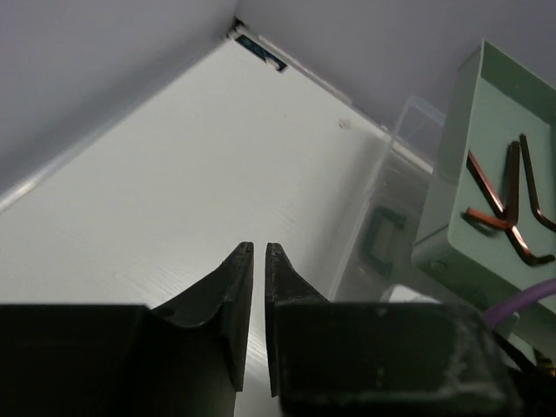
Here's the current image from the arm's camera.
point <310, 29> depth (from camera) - 0.645 meters
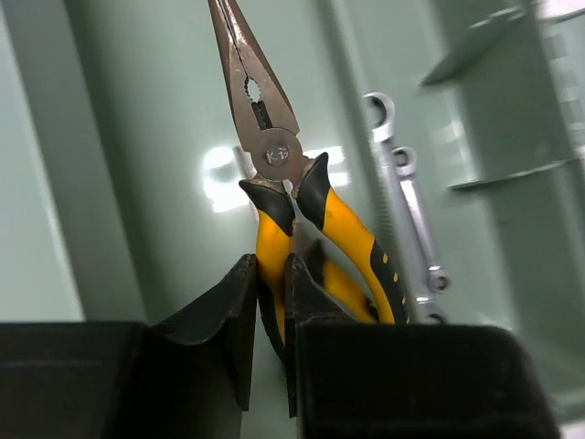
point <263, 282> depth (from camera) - 0.140 meters
